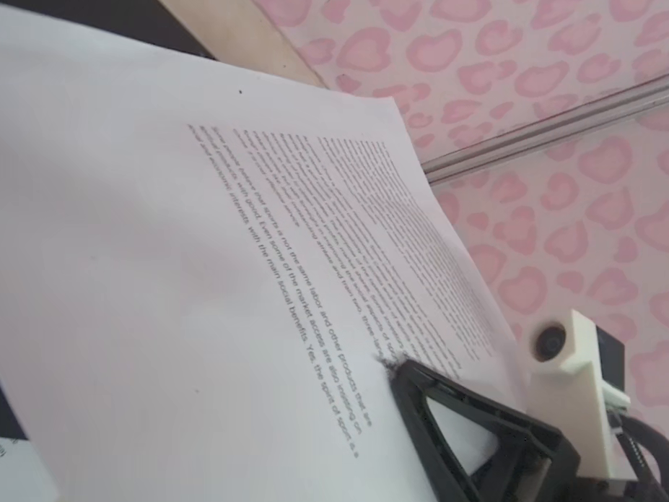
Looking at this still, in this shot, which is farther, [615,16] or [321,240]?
[615,16]

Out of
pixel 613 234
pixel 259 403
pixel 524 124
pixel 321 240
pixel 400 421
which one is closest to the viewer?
pixel 259 403

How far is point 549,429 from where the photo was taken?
8.07 inches

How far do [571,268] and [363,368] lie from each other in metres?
0.66

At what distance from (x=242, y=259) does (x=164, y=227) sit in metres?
0.03

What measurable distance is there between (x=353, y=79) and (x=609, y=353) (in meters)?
0.52

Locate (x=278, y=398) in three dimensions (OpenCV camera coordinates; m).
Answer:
(-0.019, 0.048, 0.163)

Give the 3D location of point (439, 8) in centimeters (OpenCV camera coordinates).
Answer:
(12.3, -26.6, 60.0)

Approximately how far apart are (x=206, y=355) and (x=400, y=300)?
10.6 cm

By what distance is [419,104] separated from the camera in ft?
2.44

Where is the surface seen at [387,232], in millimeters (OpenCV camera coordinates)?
(27, -8, 260)

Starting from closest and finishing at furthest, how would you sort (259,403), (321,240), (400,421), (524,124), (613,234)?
(259,403), (400,421), (321,240), (613,234), (524,124)

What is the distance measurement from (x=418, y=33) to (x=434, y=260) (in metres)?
0.44

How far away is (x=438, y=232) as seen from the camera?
0.31 meters

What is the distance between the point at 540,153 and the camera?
82.4 centimetres

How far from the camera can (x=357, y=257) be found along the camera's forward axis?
23.1cm

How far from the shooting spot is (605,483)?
196mm

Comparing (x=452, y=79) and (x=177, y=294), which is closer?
(x=177, y=294)

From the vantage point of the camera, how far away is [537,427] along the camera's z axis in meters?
0.20

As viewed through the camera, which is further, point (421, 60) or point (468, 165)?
point (468, 165)

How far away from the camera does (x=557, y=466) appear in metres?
0.20

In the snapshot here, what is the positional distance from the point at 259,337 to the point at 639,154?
0.77 meters

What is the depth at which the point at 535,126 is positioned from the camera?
80.6 centimetres
